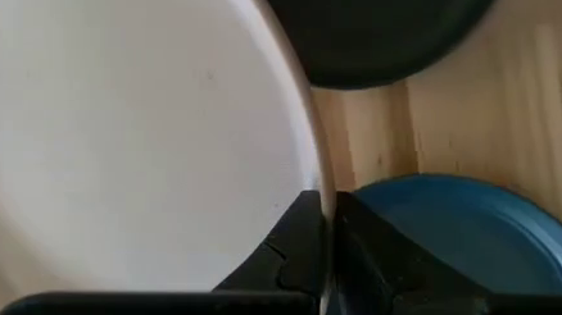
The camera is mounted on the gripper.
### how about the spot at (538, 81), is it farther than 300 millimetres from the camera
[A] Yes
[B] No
B

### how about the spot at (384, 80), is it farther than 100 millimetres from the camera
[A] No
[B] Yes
B

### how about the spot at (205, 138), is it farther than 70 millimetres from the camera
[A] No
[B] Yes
B

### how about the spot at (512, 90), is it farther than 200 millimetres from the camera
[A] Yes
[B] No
A

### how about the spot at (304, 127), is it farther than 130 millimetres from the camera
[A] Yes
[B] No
B

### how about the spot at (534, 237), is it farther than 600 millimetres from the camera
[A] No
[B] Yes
A

